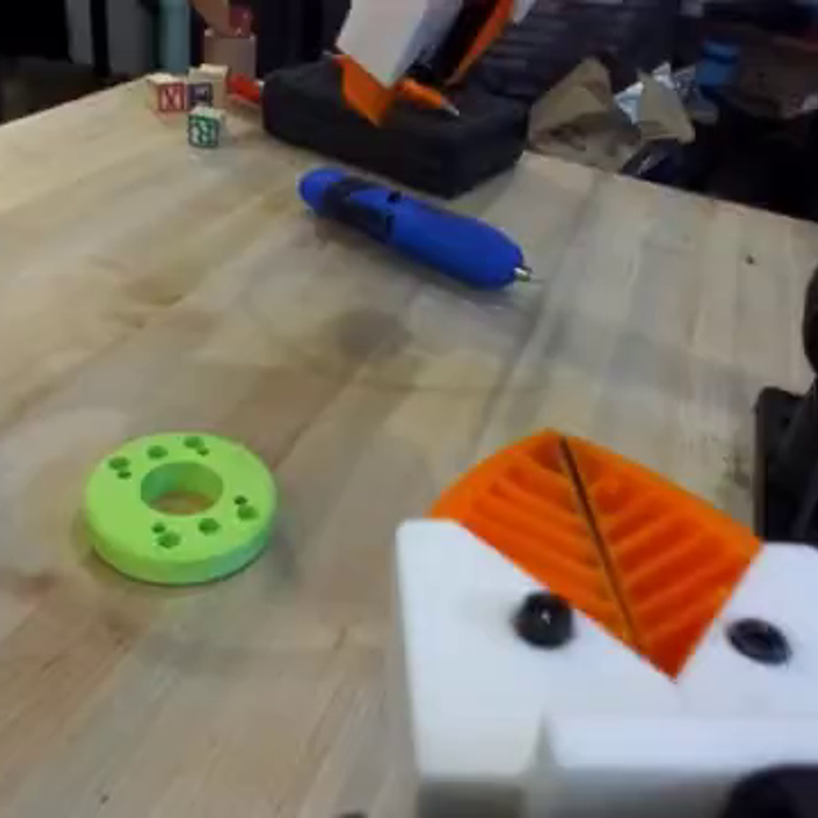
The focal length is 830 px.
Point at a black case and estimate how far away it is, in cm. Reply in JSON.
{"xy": [437, 151], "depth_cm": 75.7}
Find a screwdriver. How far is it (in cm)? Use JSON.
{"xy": [446, 239], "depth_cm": 62.3}
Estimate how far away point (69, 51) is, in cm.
264.8
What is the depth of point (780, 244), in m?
0.799
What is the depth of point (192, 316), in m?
0.551
